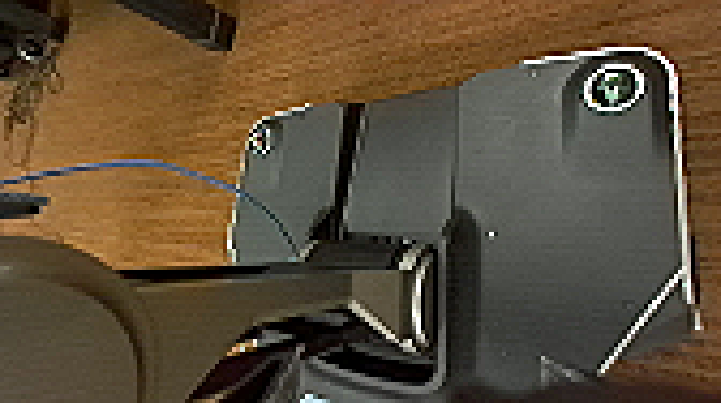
Q: Give me the depth of pixel <396, 83>. (Unit: cm)
A: 78.0
Q: Depth reading at pixel <650, 323> in cm?
A: 37.1
Q: Please tell me the depth of pixel <572, 122> as seen from the camera. (Unit: cm)
A: 44.3
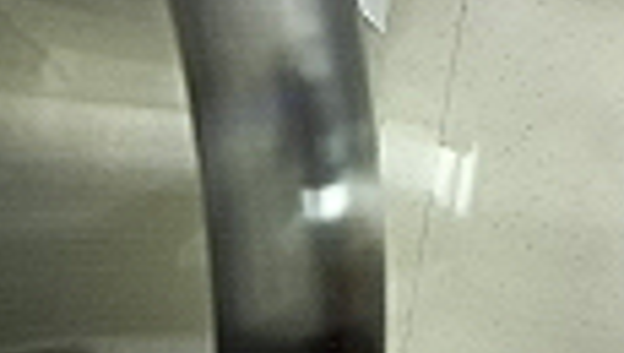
Q: Give me the depth of pixel <436, 209>. (Unit: cm)
A: 78.9
Q: Depth reading at pixel <480, 328> in cm?
A: 78.7
Q: Please tell me the depth of pixel <371, 295> as seen from the camera. (Unit: cm)
A: 9.3
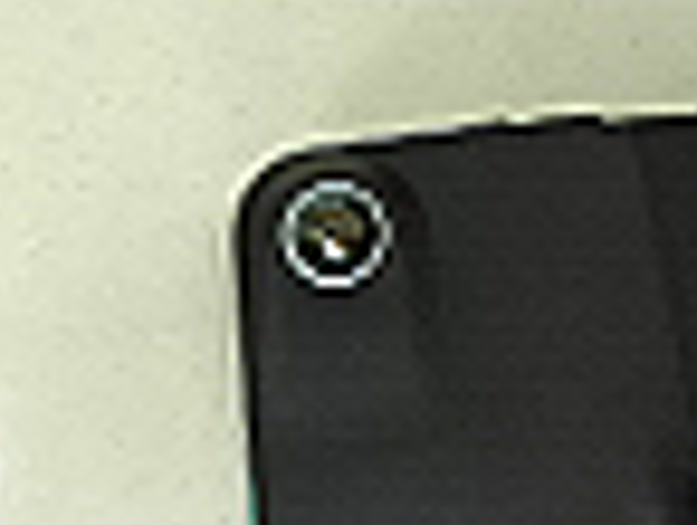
Q: Give me the depth of pixel <443, 62>. (Unit: cm)
A: 76.3
Q: Depth reading at pixel <510, 377> in cm?
A: 43.9
Q: Please tell me the depth of pixel <587, 138> as seen from the camera. (Unit: cm)
A: 46.6
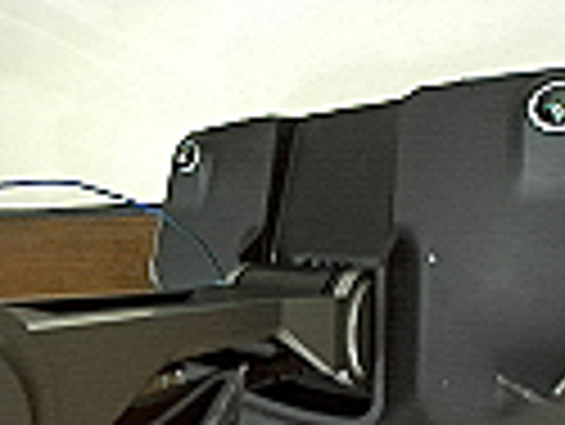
Q: Give me the depth of pixel <508, 137>. (Unit: cm)
A: 43.3
Q: Depth reading at pixel <458, 183> in cm?
A: 45.0
Q: Please tell me the depth of pixel <368, 47> as seen from the camera. (Unit: cm)
A: 84.7
